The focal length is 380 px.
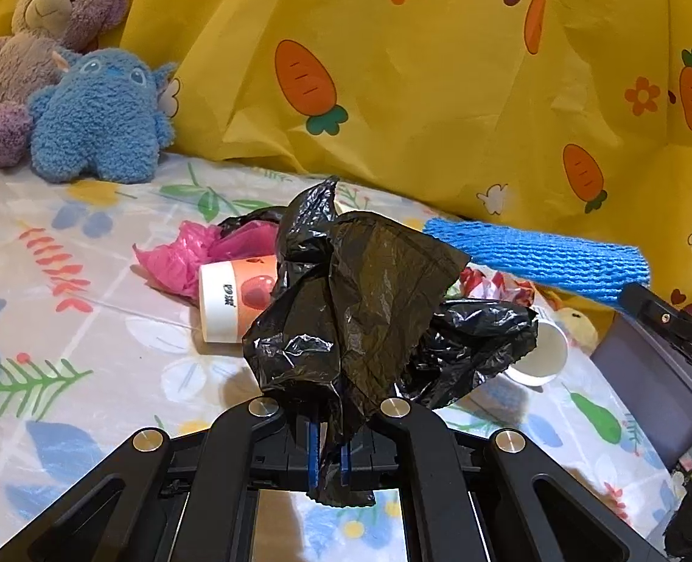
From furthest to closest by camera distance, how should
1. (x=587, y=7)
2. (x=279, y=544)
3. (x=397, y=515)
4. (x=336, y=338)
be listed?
1. (x=587, y=7)
2. (x=397, y=515)
3. (x=279, y=544)
4. (x=336, y=338)

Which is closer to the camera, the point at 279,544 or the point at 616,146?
the point at 279,544

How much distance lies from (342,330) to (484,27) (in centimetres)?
51.1

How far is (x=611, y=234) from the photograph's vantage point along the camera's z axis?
0.670 metres

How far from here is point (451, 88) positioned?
1.517 ft

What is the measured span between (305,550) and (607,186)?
2.651 feet

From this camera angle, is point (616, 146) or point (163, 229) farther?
point (616, 146)

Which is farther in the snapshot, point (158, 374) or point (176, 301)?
point (176, 301)

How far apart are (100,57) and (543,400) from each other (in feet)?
2.137

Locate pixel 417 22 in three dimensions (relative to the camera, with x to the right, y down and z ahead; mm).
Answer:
(109, -368, 432)

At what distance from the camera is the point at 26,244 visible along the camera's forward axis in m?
0.232

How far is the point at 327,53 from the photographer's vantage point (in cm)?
47.9

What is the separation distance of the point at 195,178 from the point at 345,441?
0.438m

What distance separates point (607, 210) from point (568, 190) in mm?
129

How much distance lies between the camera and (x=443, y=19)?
0.414 metres

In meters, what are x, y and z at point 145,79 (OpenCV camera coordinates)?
(-0.266, -0.263, 0.387)

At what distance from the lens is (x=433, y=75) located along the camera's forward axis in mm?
462

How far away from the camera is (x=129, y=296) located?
0.816 feet

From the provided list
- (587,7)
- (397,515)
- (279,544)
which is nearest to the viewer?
(279,544)

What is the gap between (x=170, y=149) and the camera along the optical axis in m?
0.454

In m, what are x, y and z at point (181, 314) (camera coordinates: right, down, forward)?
(-0.123, 0.027, 0.258)

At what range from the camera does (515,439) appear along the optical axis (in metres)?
0.068

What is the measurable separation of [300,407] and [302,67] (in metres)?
0.532
